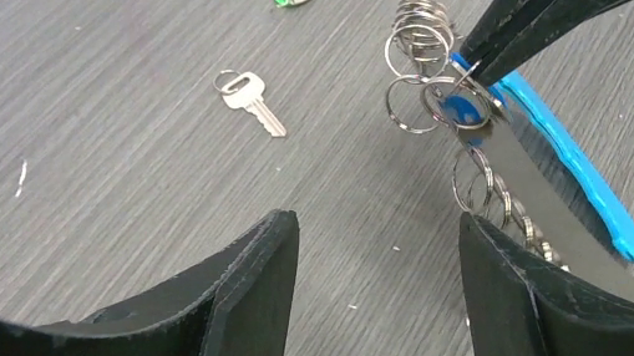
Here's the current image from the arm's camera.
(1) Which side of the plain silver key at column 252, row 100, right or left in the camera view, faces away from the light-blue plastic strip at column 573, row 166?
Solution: Left.
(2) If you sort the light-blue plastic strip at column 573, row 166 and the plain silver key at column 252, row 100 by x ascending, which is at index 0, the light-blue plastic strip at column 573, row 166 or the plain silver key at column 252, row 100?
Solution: The plain silver key.
